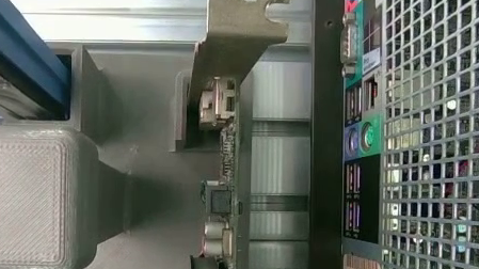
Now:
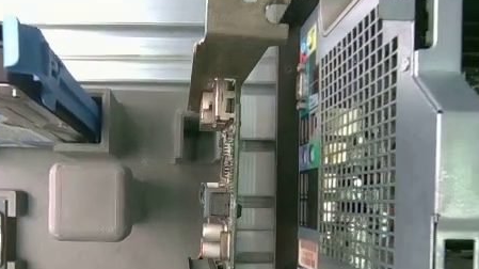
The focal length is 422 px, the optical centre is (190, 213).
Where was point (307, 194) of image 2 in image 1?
[359, 193]
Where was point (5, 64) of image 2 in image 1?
out of view
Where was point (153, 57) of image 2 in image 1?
[145, 10]
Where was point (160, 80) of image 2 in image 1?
[155, 41]
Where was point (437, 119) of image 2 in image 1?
out of view
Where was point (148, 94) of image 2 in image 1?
[139, 59]
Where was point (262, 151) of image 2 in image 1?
[292, 135]
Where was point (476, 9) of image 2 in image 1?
out of view
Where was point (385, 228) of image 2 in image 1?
out of view
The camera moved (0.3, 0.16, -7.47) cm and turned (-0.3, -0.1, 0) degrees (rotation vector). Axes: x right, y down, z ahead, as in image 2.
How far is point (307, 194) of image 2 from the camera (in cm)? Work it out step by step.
Same point in image 1: (359, 193)
Lens distortion: small
Corrected for the turn = (359, 193) rotated by (0.3, 0.1, 0) degrees = (360, 191)
Shift in x = 360 - 307 = 53 px
Pixels from centre = 360 - 190 = 170 px
Depth = (focal length * move right - pixels from centre * move ahead) / shift = (422 * 0.3 - 170 * (-7.47)) / 53 = (126.6 - (-1269.9)) / 53 = 1396.5 / 53 = 26.3 cm
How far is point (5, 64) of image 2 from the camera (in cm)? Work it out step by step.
Same point in image 1: out of view, so can't triangulate
Depth by eye ≈ 13.1 cm
